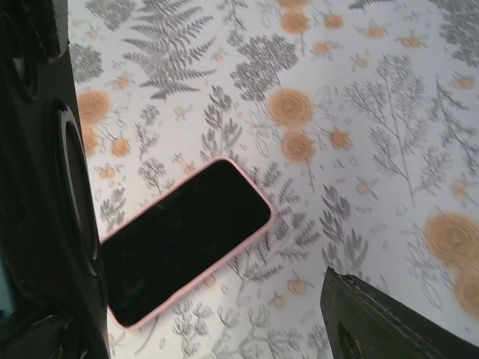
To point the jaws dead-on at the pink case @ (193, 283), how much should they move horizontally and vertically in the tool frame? left by 12 millimetres; down by 102 millimetres
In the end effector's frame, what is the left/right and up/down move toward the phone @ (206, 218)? left by 3 millimetres; down by 66 millimetres
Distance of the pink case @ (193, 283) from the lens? about 243 millimetres
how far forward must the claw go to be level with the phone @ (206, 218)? about 150 millimetres
